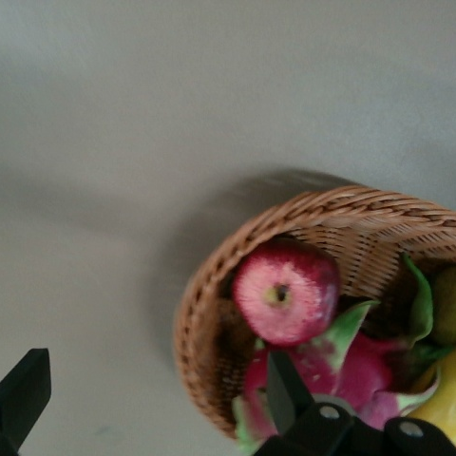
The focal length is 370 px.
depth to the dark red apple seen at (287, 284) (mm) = 240
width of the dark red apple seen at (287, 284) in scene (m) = 0.067
